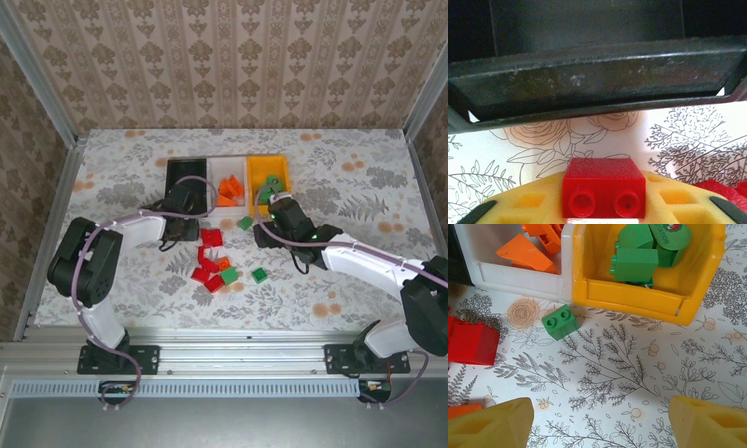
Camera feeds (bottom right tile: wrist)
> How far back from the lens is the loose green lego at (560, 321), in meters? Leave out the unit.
0.186
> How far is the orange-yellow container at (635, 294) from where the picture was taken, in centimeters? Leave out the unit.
17.4
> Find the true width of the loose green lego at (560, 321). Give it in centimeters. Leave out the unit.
3.1
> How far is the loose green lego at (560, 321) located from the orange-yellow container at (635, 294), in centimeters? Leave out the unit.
7.8
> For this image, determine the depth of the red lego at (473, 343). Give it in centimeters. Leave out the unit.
18.5
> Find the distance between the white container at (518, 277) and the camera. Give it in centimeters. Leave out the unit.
19.2
